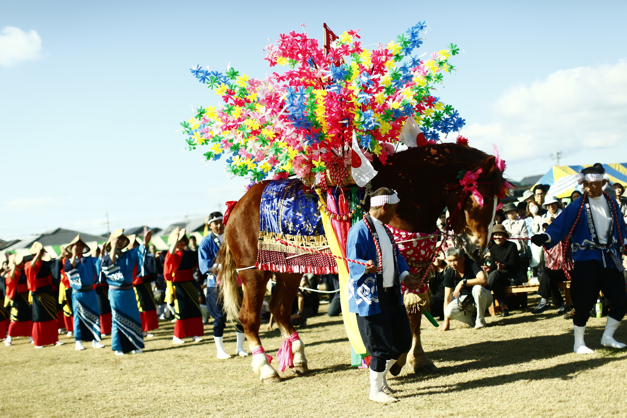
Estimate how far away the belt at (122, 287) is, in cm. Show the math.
Endpoints: (108, 287), (133, 286)
Actual span ≈ 40.7 cm
Apparent span = √((133 − 108)² + (287 − 286)²) = 25 px
Focal length ≈ 510 px
Depth = focal length × actual span / apparent span = 510 × 40.7 / 25 = 830.3 cm
